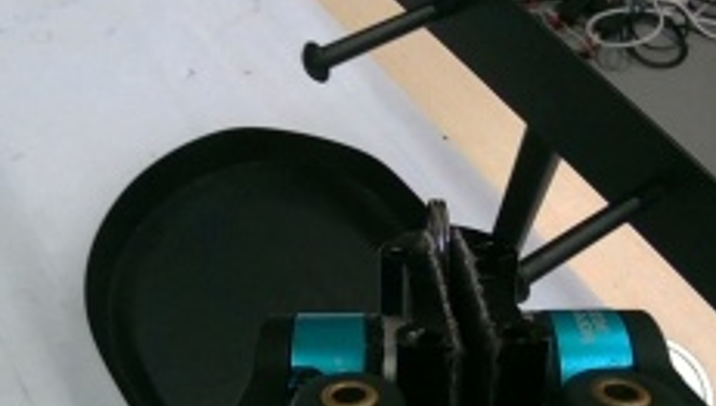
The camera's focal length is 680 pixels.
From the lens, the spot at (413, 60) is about 40 centimeters away.
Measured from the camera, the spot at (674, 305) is 33 centimeters away.
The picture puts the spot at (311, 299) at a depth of 32 centimeters.
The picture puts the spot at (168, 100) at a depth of 38 centimeters.
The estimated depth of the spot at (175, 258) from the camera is 32 centimeters.
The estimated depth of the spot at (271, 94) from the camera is 38 centimeters.
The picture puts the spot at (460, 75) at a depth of 40 centimeters.
